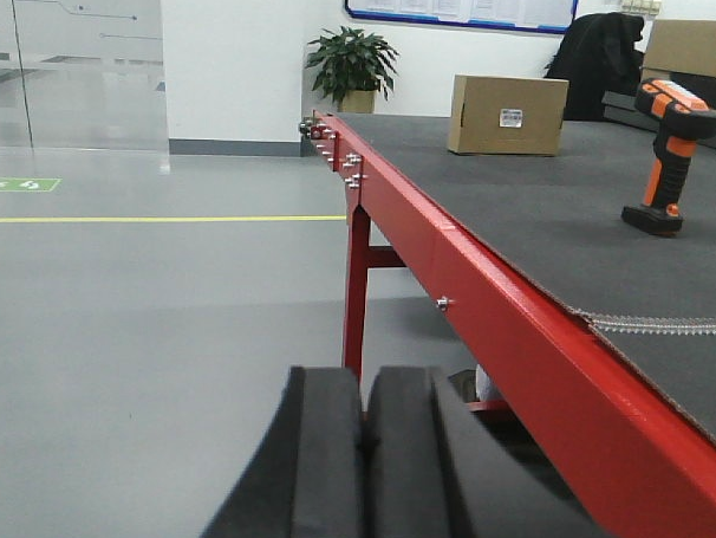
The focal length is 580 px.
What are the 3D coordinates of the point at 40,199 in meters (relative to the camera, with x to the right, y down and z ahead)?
(-1.652, -0.365, 3.098)

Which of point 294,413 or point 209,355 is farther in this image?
point 209,355

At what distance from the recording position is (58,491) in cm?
128.5

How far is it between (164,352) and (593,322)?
5.108 ft

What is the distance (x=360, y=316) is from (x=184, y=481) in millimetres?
532

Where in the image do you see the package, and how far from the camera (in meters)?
(508, 116), 0.998 meters

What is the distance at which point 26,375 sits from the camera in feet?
5.43

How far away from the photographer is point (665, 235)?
2.393 ft

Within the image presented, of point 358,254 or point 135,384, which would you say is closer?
point 358,254

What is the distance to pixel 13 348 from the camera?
5.826ft

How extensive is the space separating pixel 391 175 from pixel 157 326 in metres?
1.29

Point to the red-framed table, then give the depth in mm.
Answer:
(483, 270), 589 mm

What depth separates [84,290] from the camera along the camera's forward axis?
2.15 m

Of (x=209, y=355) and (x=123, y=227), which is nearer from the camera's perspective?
(x=209, y=355)

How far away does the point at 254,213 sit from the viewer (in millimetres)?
3070

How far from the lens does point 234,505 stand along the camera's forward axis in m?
0.08

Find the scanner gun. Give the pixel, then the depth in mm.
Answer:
[666, 155], 706 mm

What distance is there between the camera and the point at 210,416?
1.54 m

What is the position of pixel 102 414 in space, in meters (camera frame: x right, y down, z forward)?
(-0.649, 0.369, 1.524)

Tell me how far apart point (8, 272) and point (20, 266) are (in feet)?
0.19
